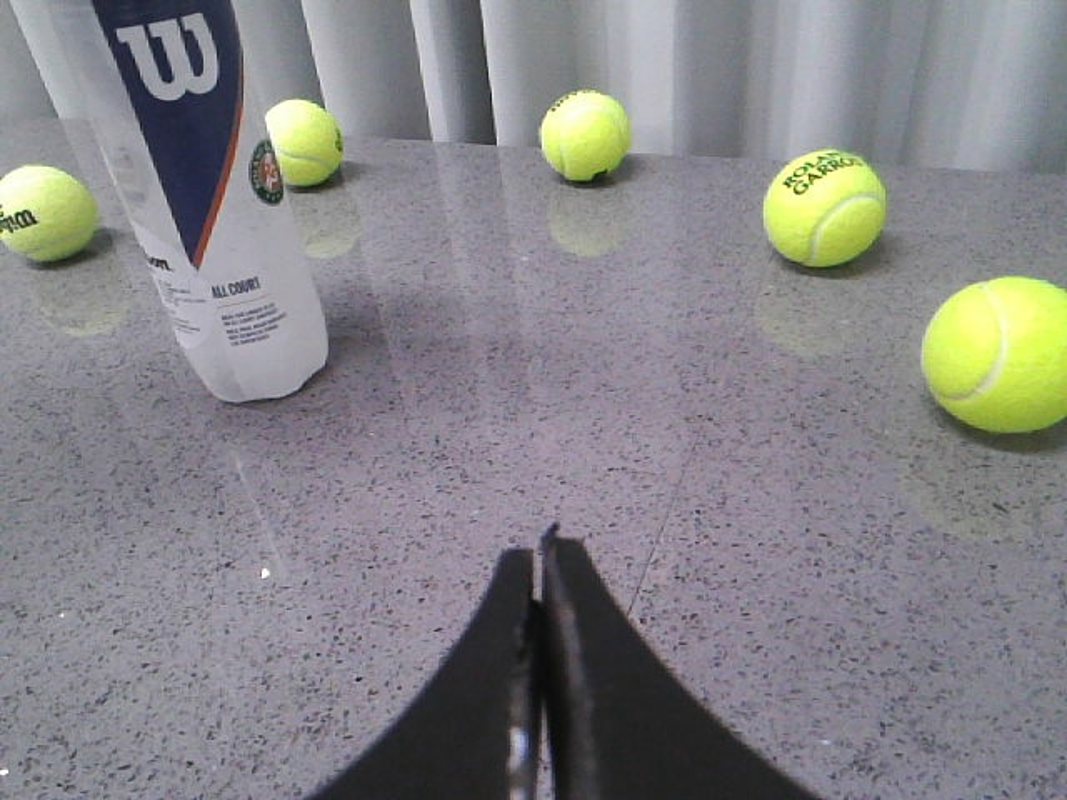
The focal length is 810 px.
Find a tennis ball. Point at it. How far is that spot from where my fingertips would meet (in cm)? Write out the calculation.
Where the fingertips would meet: pixel (545, 604), depth ≈ 11.7 cm
Tennis ball: pixel (824, 204), depth ≈ 43.8 cm
Ahead = object depth - fingertip depth = 43.8 - 11.7 = 32.1 cm
Right of the fingertips ≈ 15.1 cm
Down from the fingertips ≈ -12.7 cm
Total distance = √(ahead² + right² + down²) = √(32.1² + 15.1² + (-12.7)²) = 37.7 cm
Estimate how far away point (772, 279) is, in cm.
47.2
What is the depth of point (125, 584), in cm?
32.6
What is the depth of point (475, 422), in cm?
38.9
